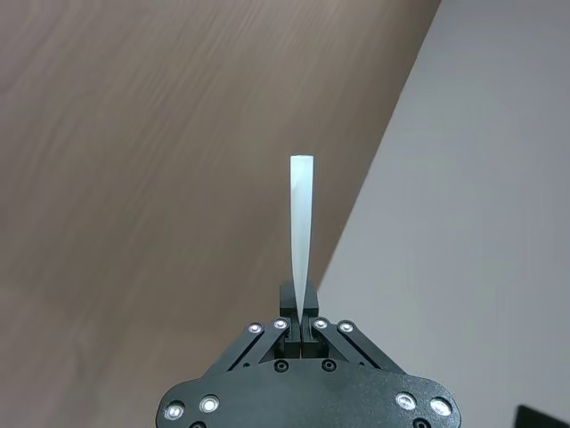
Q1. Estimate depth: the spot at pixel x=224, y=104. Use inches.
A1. 13.4 inches

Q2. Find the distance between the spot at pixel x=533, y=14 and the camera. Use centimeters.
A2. 54.3 centimeters

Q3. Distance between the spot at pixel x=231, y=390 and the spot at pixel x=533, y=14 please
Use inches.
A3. 27.4 inches

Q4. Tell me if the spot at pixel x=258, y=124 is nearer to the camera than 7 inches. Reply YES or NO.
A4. NO

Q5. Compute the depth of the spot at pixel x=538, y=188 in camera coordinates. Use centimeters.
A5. 46.0 centimeters

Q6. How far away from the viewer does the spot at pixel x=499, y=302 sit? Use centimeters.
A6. 43.9 centimeters

